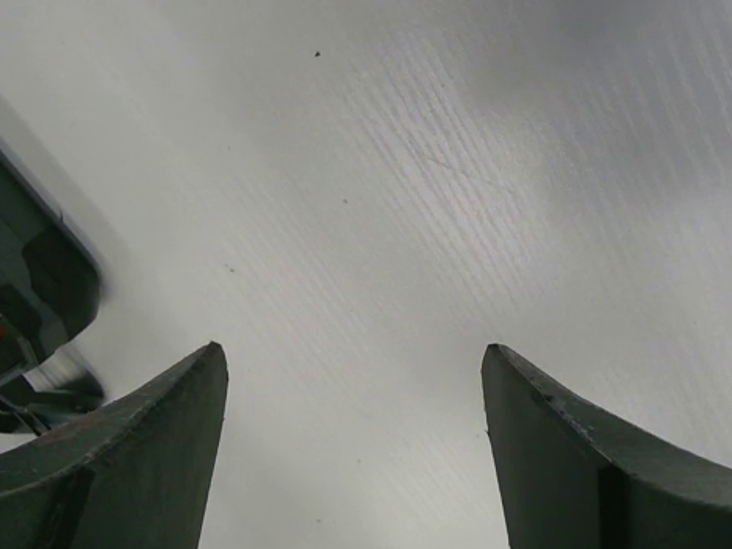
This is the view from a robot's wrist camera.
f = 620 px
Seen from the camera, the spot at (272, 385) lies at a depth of 29 cm.
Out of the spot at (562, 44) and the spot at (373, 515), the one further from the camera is the spot at (373, 515).
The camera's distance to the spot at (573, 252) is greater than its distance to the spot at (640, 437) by 9 cm.
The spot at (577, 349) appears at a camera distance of 20 cm.
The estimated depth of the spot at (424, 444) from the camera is 27 cm.
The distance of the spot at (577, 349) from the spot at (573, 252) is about 4 cm.
